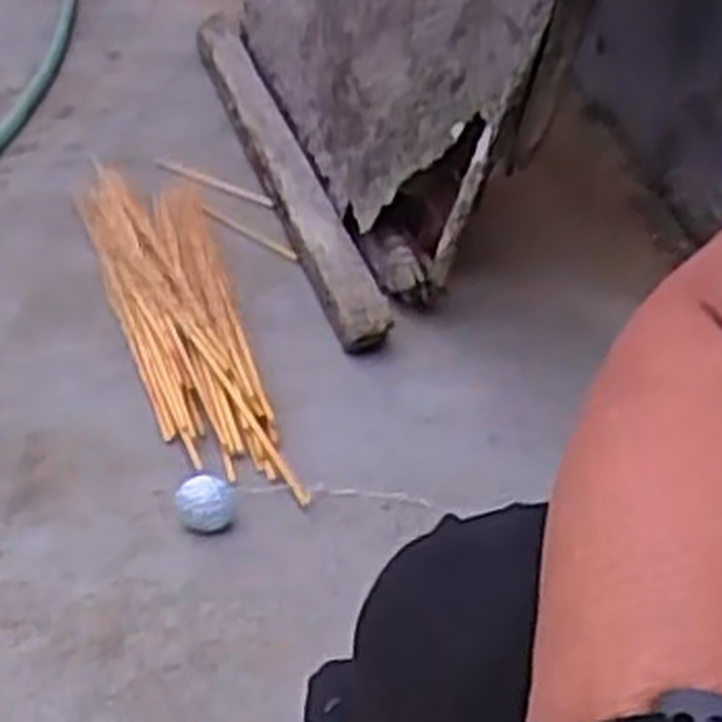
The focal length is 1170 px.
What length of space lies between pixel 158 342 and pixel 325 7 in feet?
1.74

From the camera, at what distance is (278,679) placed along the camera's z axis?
88.9 centimetres

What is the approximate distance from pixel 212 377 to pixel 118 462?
15.0 centimetres

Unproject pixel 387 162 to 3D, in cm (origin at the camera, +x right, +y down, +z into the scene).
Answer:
(2.4, -20.4, 126.4)

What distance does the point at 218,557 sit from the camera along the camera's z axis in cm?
100.1

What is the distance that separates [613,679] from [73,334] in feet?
3.40

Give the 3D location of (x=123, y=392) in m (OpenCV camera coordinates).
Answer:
(-0.238, 0.030, 1.155)

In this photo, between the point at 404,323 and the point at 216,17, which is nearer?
the point at 404,323

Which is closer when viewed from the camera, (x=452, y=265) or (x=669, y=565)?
(x=669, y=565)

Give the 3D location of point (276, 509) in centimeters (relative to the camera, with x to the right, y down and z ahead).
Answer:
(-7.6, 13.4, 104.8)

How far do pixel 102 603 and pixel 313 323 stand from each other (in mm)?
445

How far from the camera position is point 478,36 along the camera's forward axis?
3.807 feet

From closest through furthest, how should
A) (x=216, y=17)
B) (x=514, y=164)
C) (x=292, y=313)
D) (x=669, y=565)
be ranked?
(x=669, y=565) → (x=514, y=164) → (x=292, y=313) → (x=216, y=17)

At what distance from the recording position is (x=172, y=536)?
1013 millimetres

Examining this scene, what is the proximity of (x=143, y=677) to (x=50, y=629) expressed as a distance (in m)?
0.09

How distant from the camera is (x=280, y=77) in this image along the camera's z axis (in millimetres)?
1624

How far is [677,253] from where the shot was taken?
1.46 metres

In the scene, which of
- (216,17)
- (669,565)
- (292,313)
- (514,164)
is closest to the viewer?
(669,565)

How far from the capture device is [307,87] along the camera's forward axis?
1.57 meters

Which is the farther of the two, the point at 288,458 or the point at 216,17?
the point at 216,17

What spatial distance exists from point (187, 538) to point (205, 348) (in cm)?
25.8

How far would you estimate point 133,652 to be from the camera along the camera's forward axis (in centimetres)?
91.1

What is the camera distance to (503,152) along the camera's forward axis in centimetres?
114.2
